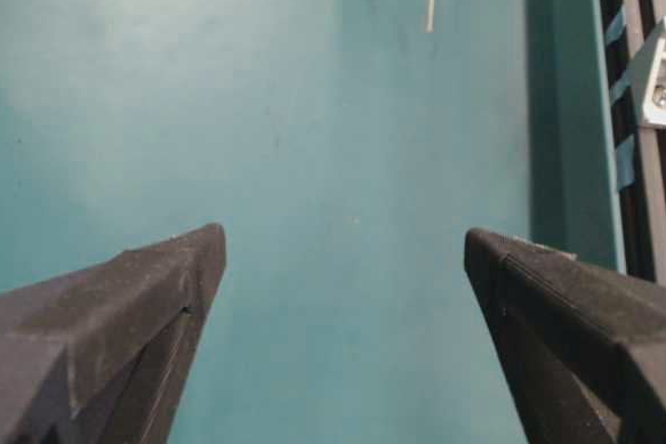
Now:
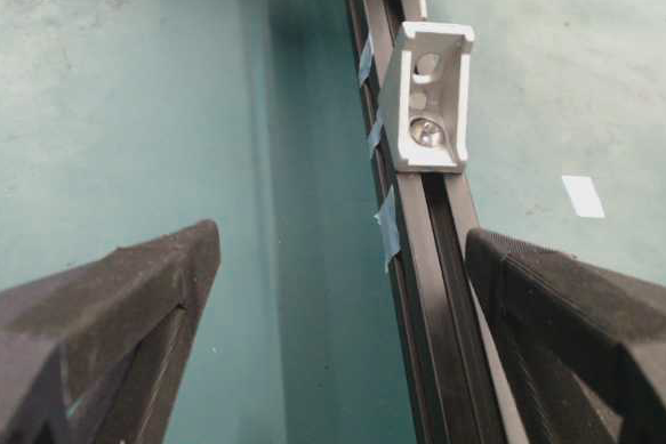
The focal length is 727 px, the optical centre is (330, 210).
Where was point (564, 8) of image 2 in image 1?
out of view
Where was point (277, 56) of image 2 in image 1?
[532, 4]
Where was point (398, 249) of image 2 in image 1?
[630, 182]
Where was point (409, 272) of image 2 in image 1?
[639, 201]
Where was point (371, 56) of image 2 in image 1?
[623, 26]
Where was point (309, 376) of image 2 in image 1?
hidden
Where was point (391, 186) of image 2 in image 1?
[631, 134]
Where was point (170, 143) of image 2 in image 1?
[452, 75]
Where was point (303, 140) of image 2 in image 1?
[551, 81]
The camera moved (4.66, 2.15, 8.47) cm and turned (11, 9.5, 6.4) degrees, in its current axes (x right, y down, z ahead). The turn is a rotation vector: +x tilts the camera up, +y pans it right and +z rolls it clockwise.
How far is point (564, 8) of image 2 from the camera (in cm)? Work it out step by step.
Match in image 1: out of view, so can't triangulate
Estimated depth: about 31.5 cm
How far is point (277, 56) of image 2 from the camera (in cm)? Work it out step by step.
Match in image 1: (532, 4)
Lens distortion: small
With the camera's turn undone = (532, 4) rotated by (-11, -9.5, -6.4) degrees = (387, 139)
Disparity in x = 387 - 277 = 110 px
Pixels from centre = 387 - 330 = 57 px
Depth = (focal length * move right - pixels from centre * move ahead) / disparity = (727 * 4.66 - 57 * 8.47) / 110 = (3387.82 - 482.79) / 110 = 2905.03 / 110 = 26.4 cm
